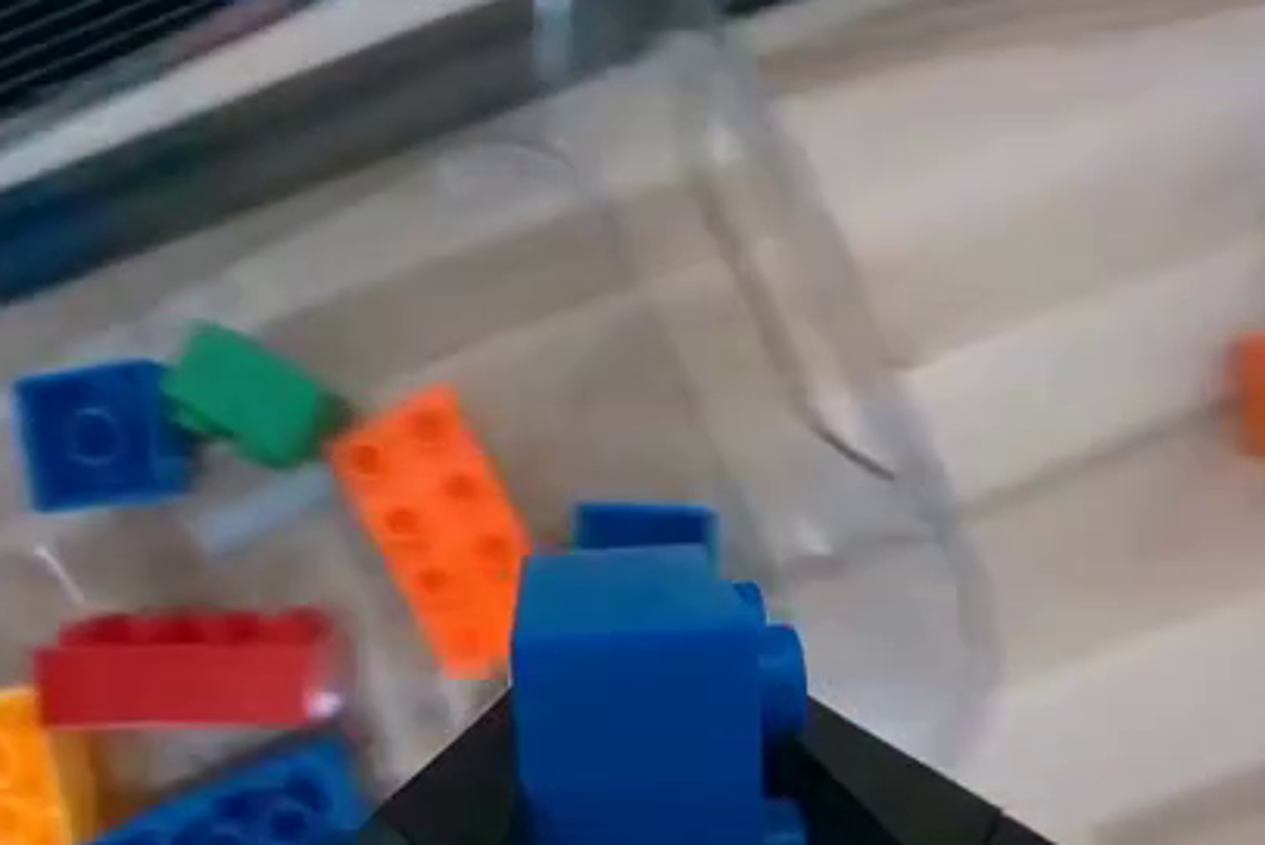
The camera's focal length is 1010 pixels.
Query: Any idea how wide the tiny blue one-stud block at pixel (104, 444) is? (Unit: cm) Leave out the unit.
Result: 3.5
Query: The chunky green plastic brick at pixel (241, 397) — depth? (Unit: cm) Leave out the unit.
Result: 22.0
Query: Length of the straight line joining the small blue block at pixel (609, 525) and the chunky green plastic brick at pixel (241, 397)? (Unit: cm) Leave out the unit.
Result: 8.7
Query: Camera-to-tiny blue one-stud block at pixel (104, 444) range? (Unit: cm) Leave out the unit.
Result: 23.6
